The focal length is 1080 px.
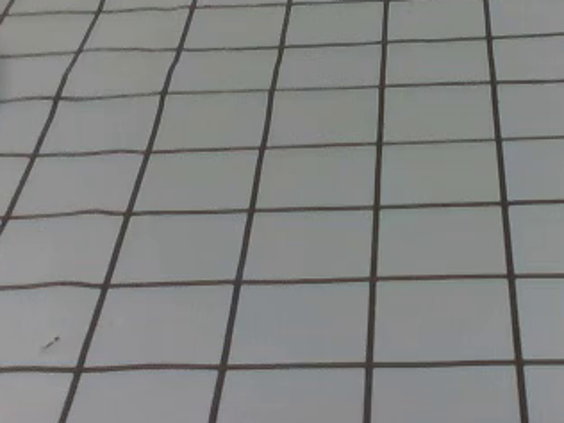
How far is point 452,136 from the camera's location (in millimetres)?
374

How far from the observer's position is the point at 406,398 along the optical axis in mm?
290

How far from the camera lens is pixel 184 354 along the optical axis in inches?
12.21

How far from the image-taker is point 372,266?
32.9 centimetres

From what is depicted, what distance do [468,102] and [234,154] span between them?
0.286 ft

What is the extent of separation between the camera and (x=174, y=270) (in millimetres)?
336

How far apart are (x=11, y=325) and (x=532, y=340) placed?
0.15m

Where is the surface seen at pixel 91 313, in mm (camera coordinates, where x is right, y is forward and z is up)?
(-57, 326, -30)

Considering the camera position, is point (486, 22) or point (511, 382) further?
point (486, 22)

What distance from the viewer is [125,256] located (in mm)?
343

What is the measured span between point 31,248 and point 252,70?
115mm

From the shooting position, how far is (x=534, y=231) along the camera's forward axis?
334mm

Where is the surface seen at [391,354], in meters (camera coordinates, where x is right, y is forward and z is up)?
(0.031, 0.302, -0.040)

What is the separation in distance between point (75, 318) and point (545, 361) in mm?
137

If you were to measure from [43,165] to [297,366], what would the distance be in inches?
5.19

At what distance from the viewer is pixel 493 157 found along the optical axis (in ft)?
1.19

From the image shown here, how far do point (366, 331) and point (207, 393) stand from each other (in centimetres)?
4.9

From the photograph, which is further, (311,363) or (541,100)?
(541,100)

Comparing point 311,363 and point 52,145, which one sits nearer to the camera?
point 311,363

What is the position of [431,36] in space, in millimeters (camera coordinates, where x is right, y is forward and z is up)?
(59, 423, 69)

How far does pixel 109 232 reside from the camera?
352 millimetres
